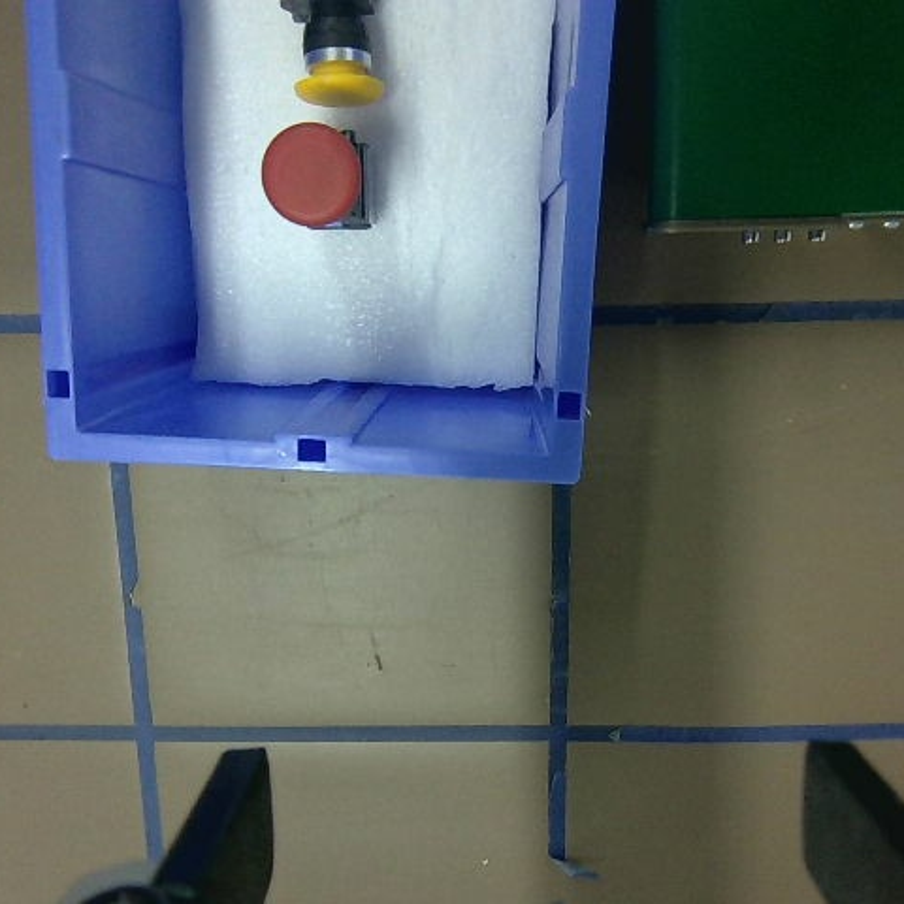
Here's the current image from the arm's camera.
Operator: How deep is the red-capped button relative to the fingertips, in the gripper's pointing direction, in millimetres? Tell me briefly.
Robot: Estimated 190mm.
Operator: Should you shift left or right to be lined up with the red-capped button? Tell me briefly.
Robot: Looks like left.
